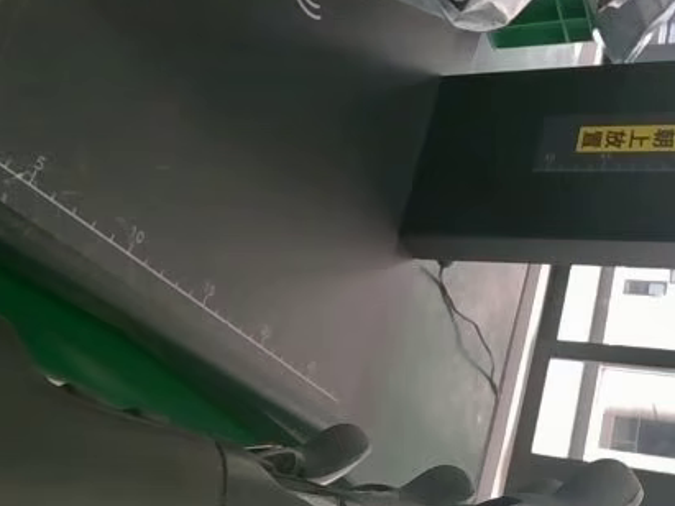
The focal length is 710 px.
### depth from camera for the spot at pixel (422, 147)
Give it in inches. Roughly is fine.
21 inches

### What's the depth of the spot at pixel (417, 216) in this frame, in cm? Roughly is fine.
50 centimetres

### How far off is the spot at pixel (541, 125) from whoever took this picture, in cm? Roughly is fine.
49 centimetres

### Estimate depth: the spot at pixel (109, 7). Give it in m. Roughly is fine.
0.29 metres

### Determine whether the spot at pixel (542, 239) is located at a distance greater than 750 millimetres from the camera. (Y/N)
N

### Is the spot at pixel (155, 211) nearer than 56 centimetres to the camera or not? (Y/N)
Y

